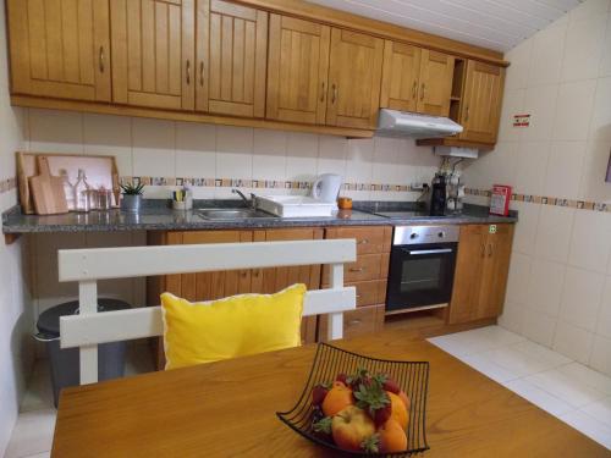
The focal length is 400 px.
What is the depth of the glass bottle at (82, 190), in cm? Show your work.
Edge pixels: (81, 168), (81, 211)
True size ~ 23.0 cm
Apparent size = 211 - 168 = 43 px
Depth = focal length * true size / apparent size = 400 * 23.0 / 43 = 214.0 cm
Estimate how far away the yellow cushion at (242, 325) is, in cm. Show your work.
Edge pixels: (162, 331), (301, 321)
True size ~ 35.9 cm
Apparent size = sqrt((301 - 162)**2 + (331 - 321)**2) = 139 px
Depth = focal length * true size / apparent size = 400 * 35.9 / 139 = 103.3 cm
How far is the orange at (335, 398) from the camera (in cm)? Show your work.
Edge pixels: (335, 381), (335, 415)
True size ~ 5.5 cm
Apparent size = 415 - 381 = 34 px
Depth = focal length * true size / apparent size = 400 * 5.5 / 34 = 64.7 cm
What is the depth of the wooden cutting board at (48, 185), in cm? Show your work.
Edge pixels: (42, 155), (51, 214)
True size ~ 29.9 cm
Apparent size = sqrt((51 - 42)**2 + (214 - 155)**2) = 60 px
Depth = focal length * true size / apparent size = 400 * 29.9 / 60 = 199.3 cm
